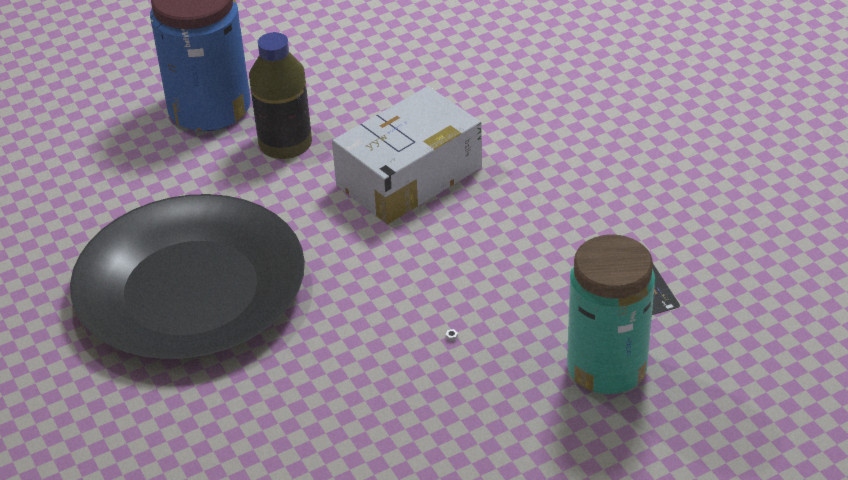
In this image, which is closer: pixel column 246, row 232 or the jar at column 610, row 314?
jar at column 610, row 314
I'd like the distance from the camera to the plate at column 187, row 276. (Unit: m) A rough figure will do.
1.5
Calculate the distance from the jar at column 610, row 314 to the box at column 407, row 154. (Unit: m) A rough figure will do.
0.3
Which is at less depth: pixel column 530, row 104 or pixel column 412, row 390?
pixel column 412, row 390
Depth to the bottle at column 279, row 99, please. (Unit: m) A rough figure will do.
1.6
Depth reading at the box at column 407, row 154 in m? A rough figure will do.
1.6
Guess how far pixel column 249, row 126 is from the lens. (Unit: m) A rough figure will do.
1.7
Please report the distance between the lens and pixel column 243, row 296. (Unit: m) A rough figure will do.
1.5
